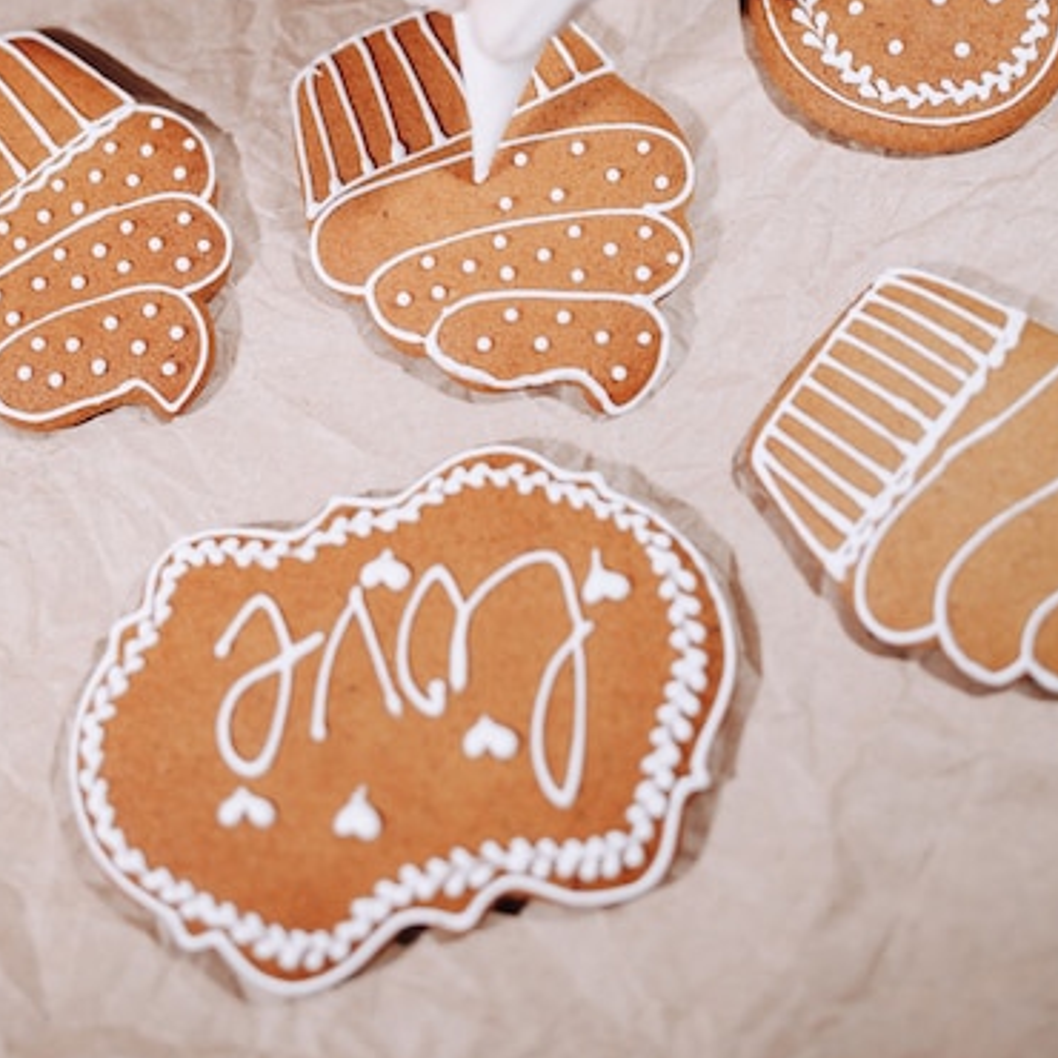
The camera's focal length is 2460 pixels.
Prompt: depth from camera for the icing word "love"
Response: Around 43.6 cm.

